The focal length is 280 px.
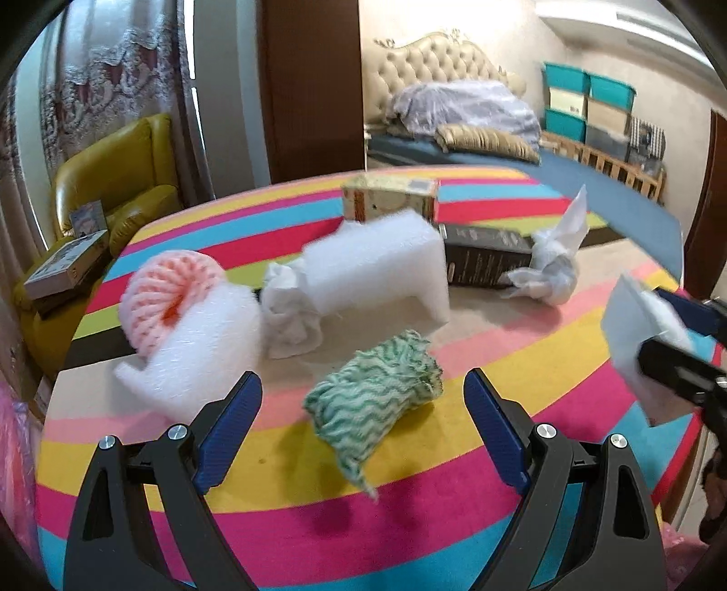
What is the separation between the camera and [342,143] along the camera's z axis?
69.2cm

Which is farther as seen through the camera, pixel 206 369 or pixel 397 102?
pixel 397 102

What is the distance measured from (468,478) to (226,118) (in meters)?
1.60

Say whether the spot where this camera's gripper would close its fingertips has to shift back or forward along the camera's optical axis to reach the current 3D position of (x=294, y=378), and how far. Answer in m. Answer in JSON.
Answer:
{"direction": "forward", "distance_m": 0.031}

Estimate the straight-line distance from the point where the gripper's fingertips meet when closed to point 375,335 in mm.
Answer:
56

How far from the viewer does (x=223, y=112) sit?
41.47 inches

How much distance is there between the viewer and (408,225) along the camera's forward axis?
16.5 cm

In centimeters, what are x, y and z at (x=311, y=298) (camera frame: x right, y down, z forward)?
(-3.1, -0.1, 15.7)

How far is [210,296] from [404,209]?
0.20m

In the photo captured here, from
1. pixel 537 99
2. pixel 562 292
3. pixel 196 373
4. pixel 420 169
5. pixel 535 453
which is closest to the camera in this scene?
pixel 535 453

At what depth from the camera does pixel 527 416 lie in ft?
0.24

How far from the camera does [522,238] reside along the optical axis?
20.3 centimetres

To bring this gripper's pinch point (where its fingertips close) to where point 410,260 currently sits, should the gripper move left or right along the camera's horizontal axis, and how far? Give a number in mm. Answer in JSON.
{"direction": "right", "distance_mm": 25}

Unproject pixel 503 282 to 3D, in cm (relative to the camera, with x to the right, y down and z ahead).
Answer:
(11.1, -1.4, 20.8)

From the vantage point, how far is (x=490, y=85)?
4.850ft

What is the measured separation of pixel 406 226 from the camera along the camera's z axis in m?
0.16

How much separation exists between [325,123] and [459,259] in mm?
639

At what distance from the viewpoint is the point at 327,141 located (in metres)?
0.67

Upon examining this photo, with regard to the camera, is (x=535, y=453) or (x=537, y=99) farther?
(x=537, y=99)

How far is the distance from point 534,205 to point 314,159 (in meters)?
0.56

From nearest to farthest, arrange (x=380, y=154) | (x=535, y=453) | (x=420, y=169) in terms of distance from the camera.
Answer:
(x=535, y=453), (x=420, y=169), (x=380, y=154)

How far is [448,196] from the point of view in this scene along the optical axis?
37.6 centimetres

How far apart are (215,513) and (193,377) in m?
0.07

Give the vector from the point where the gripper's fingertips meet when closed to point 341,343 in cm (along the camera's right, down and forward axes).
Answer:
(-1.6, -0.6, 5.0)

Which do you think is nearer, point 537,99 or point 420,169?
point 420,169

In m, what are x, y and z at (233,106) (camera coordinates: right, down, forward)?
(-0.675, -0.982, 1.051)

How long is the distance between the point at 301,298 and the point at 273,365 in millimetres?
49
